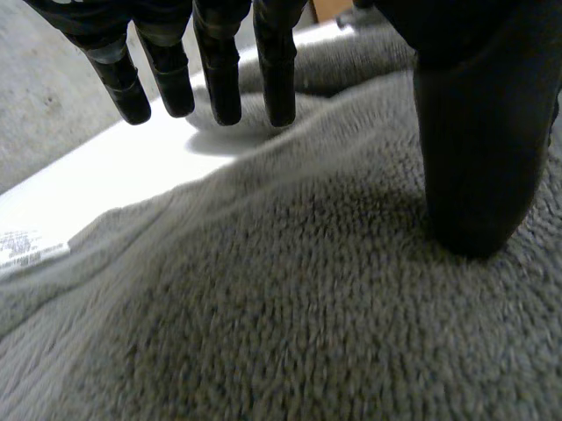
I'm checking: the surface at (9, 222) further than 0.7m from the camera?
nope

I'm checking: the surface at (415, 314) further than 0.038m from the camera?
yep

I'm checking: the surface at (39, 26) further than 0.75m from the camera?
nope

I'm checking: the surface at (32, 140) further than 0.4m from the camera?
yep

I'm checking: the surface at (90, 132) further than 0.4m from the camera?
yep

